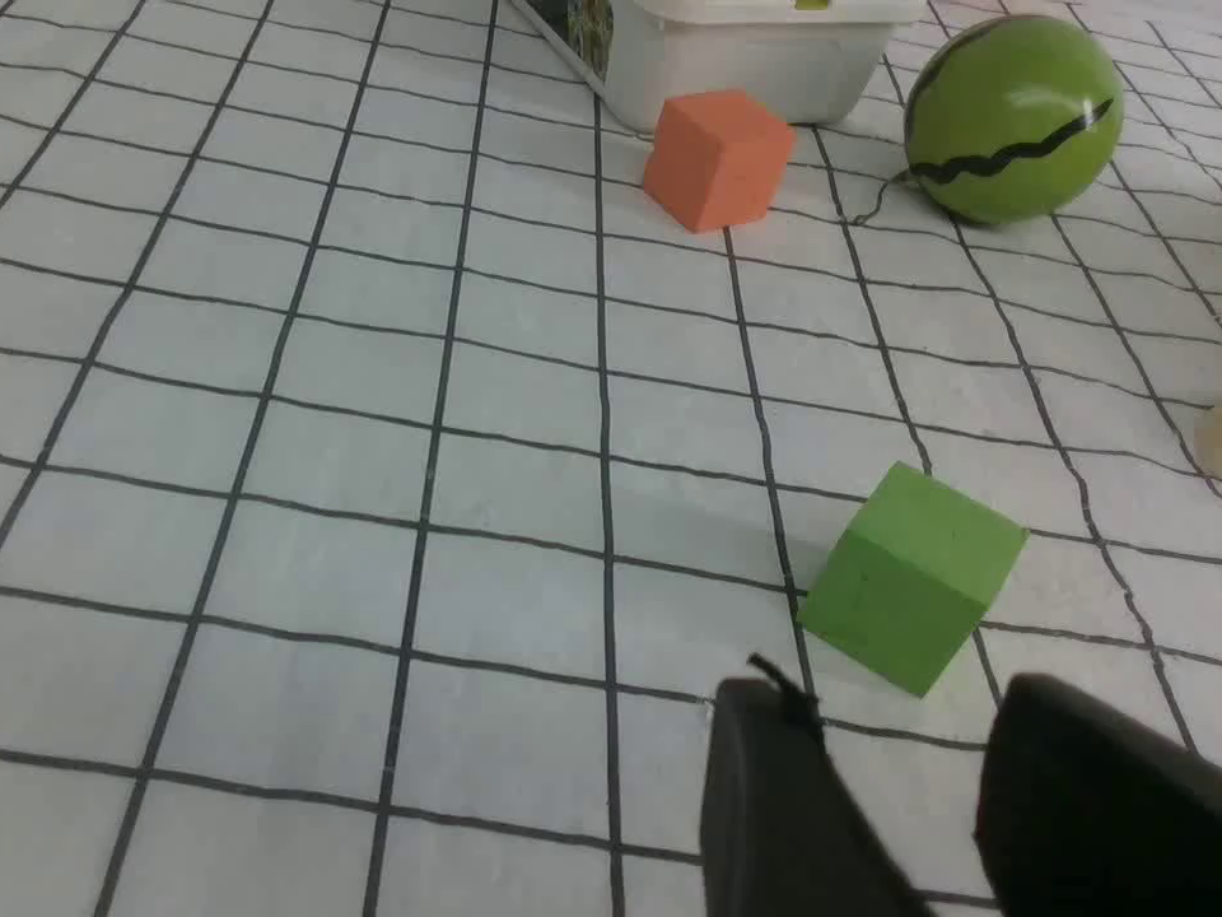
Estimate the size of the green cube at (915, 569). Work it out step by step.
True size ≈ 4.7 cm
Opposite edges: (858, 662), (963, 494)
Size in pixels = √((963 − 858)² + (662 − 494)²) = 198 px
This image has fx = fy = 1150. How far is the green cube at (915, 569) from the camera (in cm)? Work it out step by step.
Distance = focal length × true size / size in pixels = 1150 × 4.7 / 198 = 27.3 cm
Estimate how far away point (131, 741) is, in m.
0.230
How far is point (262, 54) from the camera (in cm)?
45.7
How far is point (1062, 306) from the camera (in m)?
0.418
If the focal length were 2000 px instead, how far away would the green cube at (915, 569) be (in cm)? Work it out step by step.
Distance = focal length × true size / size in pixels = 2000 × 4.7 / 198 = 47.5 cm
